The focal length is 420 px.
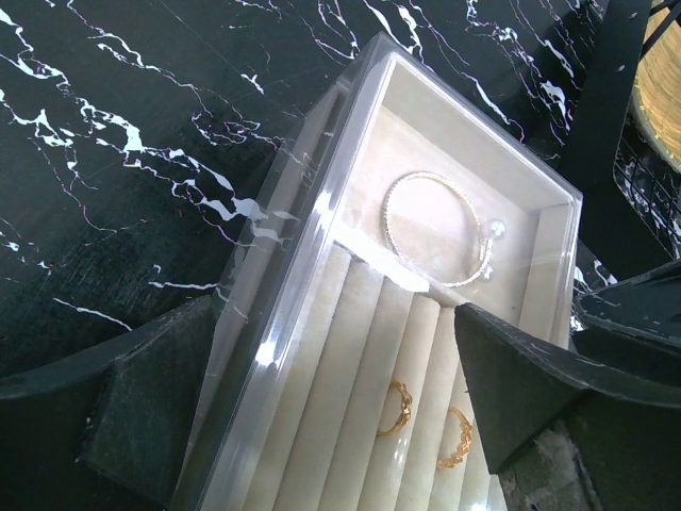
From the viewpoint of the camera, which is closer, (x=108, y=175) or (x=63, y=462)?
(x=63, y=462)

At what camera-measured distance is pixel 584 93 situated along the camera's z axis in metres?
0.40

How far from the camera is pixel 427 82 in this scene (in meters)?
0.18

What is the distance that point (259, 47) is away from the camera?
25.7cm

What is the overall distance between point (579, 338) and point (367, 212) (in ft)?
0.43

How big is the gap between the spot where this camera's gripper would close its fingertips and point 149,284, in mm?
106

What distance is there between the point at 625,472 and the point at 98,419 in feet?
0.30

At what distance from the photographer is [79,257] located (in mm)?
188

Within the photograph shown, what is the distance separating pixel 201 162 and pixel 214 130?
22 millimetres

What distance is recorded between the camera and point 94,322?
0.19 meters

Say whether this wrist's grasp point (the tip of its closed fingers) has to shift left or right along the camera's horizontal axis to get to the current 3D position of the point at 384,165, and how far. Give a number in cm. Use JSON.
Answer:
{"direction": "right", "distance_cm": 2.1}

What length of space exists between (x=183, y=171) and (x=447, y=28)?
271 mm

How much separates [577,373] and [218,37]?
254 mm

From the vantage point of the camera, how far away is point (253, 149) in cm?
24.3

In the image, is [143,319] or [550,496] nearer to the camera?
[550,496]

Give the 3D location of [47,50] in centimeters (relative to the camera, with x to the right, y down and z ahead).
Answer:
(-14.1, -10.0, 19.7)

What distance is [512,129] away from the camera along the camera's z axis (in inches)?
14.75

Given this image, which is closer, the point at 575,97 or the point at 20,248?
the point at 20,248

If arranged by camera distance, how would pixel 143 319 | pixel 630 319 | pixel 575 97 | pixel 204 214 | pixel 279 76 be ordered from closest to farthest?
1. pixel 630 319
2. pixel 143 319
3. pixel 204 214
4. pixel 279 76
5. pixel 575 97

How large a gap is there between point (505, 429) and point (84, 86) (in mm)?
234

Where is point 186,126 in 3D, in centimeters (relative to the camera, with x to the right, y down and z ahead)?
(-8.5, -7.3, 22.5)

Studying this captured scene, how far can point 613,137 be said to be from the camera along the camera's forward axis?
1.045 ft

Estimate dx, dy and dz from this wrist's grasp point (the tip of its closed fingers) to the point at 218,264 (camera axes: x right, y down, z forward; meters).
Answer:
(-0.063, -0.017, 0.071)

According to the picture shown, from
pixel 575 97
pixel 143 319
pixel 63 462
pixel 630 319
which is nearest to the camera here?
pixel 63 462

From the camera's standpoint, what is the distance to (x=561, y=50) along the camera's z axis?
0.45m

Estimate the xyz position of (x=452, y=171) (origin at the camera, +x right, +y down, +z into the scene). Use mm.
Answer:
(56, -44, 210)

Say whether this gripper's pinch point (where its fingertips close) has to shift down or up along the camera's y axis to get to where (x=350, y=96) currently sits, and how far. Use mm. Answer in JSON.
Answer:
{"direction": "up", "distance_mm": 82}
